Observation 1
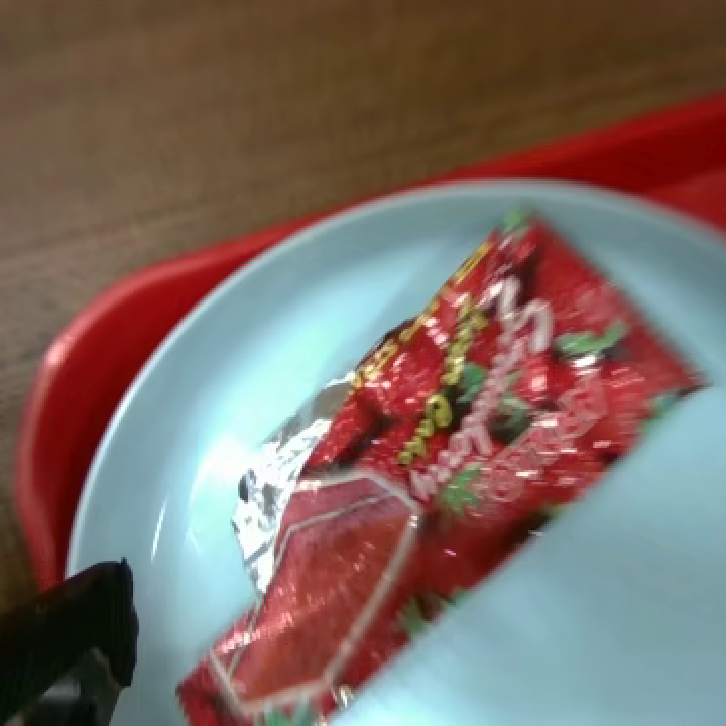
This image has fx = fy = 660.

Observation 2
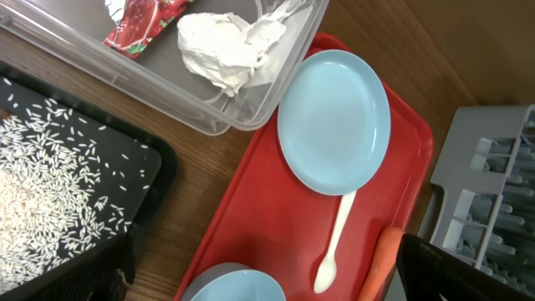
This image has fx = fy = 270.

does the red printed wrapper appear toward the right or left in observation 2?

left

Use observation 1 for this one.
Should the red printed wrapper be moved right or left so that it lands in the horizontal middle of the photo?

left

